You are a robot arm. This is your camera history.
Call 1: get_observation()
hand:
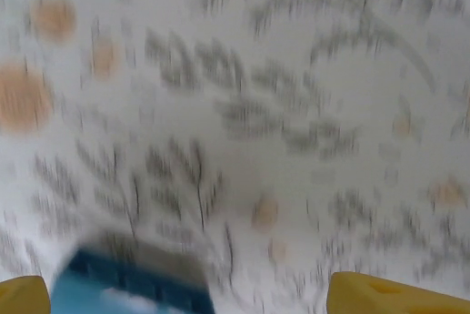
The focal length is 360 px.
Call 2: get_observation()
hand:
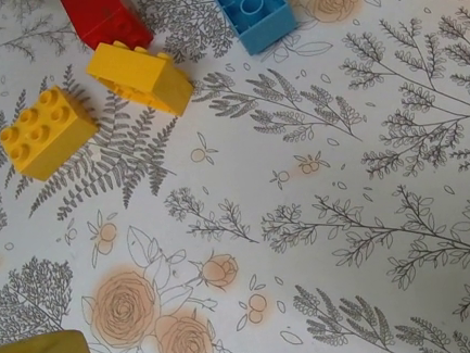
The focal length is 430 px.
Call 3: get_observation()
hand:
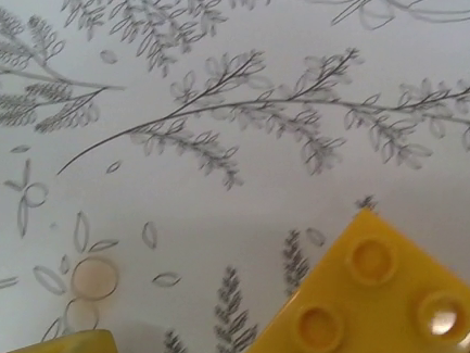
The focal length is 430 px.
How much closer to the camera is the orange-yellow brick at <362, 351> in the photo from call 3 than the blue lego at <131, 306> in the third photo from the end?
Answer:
6 cm
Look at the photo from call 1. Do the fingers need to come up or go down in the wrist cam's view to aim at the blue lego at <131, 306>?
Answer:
Down
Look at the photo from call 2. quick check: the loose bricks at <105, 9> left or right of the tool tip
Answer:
Left
